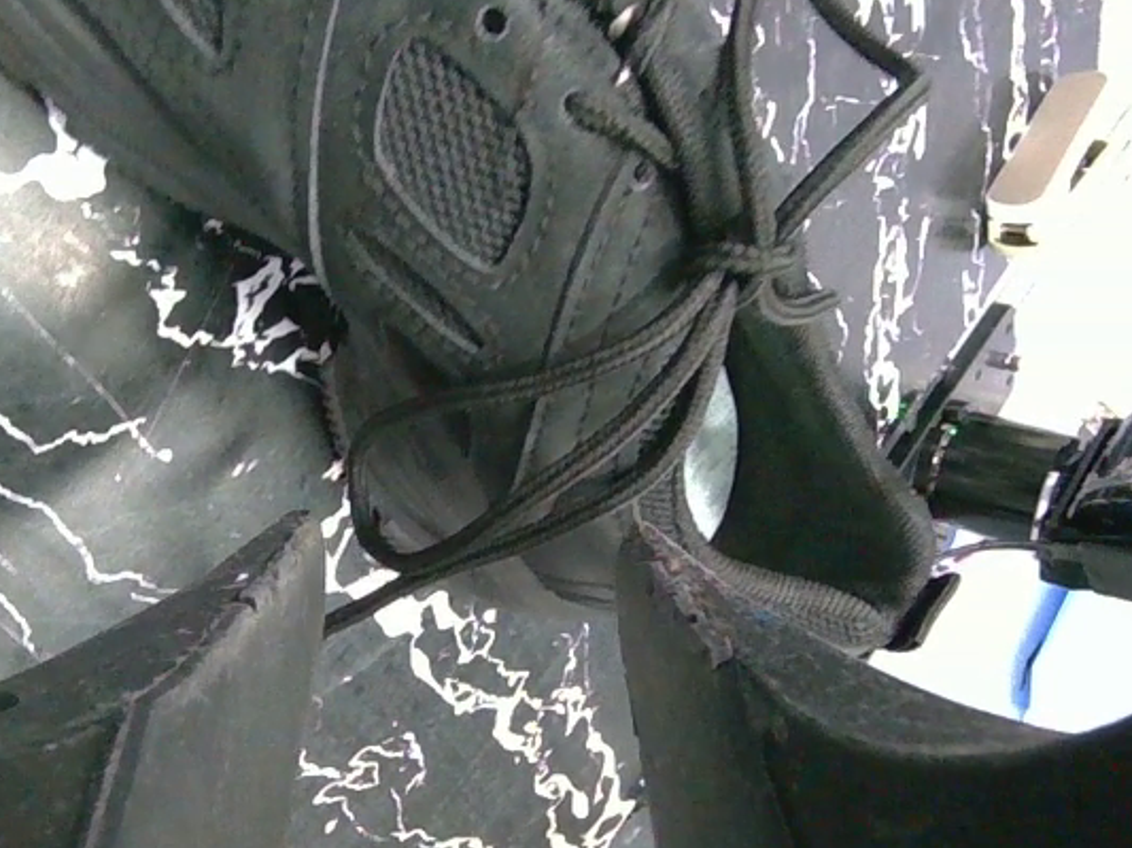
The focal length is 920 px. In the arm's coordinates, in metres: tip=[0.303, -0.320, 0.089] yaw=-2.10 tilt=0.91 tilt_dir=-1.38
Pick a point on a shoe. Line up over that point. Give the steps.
Shoe: pixel (413, 77)
Where the gripper would land: (237, 418)
Gap right in the picture ≈ -0.011 m (as if seen from straight overhead; perspective puts the point's pixel right of the landing spot)
Gap up in the picture ≈ 0.068 m
Picture right, in the arm's axes = (cos(yaw), sin(yaw)) = (cos(-2.10), sin(-2.10)) = (-0.505, -0.863)
Picture up, in the arm's axes = (-sin(yaw), cos(yaw)) = (0.863, -0.505)
Move = gap right · picture right + gap up · picture up = -0.011 · (-0.505, -0.863) + 0.068 · (0.863, -0.505) = (0.064, -0.025) m
Target = tip + move = (0.303, -0.320) + (0.064, -0.025) = (0.367, -0.345) m
Length of the move = √(0.064² + (-0.025)²) = 0.069 m
Lined up already (within 0.02 m)? 0.069 ≥ 0.02, so no
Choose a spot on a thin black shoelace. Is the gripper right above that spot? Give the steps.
Thin black shoelace: pixel (750, 256)
Where the gripper would land: (237, 418)
Gap right in the picture ≈ 0.023 m
Gap up in the picture ≈ 0.045 m
Picture right, in the arm's axes = (cos(yaw), sin(yaw)) = (cos(-2.10), sin(-2.10)) = (-0.505, -0.863)
Picture up, in the arm's axes = (-sin(yaw), cos(yaw)) = (0.863, -0.505)
Move = gap right · picture right + gap up · picture up = 0.023 · (-0.505, -0.863) + 0.045 · (0.863, -0.505) = (0.027, -0.043) m
Target = tip + move = (0.303, -0.320) + (0.027, -0.043) = (0.330, -0.363) m
Length of the move = √(0.027² + (-0.043)²) = 0.051 m
Lined up (within 0.02 m)? 0.051 ≥ 0.02, so no
